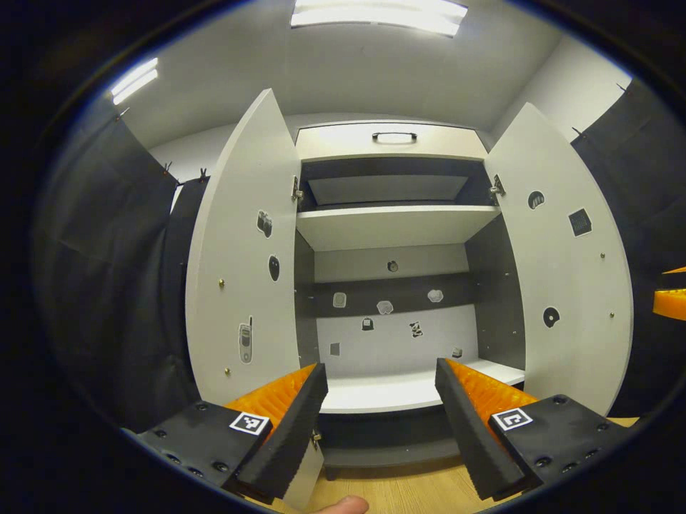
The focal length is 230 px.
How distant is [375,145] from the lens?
37.5 cm

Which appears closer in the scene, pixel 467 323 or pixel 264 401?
pixel 264 401

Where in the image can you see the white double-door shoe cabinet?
(396, 228)

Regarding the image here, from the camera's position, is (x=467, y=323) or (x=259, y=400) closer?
(x=259, y=400)

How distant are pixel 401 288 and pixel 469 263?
7.31 inches

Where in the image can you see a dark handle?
(396, 137)

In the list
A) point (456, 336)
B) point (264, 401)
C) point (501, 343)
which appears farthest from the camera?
point (456, 336)

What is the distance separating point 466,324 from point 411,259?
0.764 ft

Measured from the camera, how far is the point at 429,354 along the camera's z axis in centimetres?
47.4

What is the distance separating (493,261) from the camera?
0.387 m

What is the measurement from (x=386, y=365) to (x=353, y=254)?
0.315 metres

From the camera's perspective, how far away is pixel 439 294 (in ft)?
1.654

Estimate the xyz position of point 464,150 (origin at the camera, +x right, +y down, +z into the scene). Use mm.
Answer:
(236, -250, 366)

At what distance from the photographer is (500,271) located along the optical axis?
36.1 centimetres

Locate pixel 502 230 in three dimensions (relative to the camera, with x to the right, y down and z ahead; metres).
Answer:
(0.290, -0.057, 0.343)

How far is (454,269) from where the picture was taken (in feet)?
1.682

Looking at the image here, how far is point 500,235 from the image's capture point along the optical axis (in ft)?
1.153

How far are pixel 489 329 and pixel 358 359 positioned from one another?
0.312 metres

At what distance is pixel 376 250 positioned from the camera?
21.04 inches
